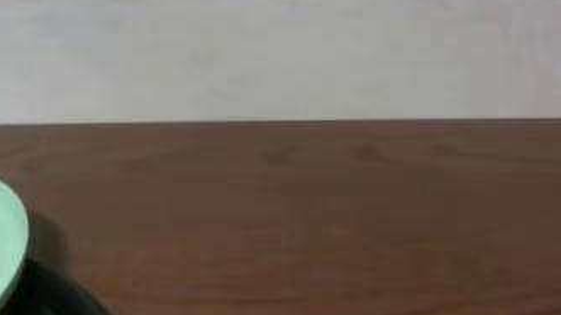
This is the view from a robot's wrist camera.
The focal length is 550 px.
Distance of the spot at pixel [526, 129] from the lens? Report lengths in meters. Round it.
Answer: 0.60 meters.
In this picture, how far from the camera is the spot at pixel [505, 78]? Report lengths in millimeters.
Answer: 594 millimeters.
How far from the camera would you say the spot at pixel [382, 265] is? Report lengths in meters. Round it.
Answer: 0.39 meters.
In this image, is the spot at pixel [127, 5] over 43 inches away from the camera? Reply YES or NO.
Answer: NO.
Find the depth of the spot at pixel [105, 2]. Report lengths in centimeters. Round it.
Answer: 54 centimeters.
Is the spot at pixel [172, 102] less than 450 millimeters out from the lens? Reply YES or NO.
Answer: NO.
